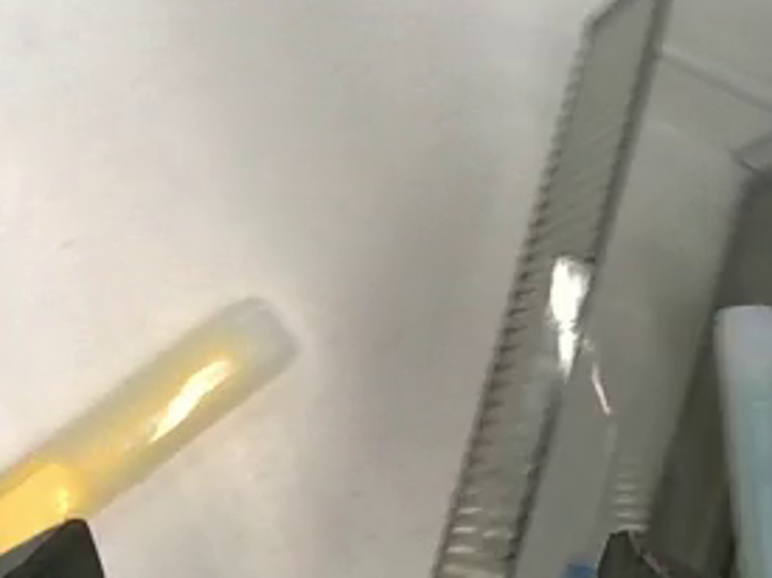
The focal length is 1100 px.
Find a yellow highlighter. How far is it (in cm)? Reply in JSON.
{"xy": [240, 349], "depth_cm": 31.9}
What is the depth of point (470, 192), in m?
0.344
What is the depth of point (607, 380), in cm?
35.4
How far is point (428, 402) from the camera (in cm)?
33.8
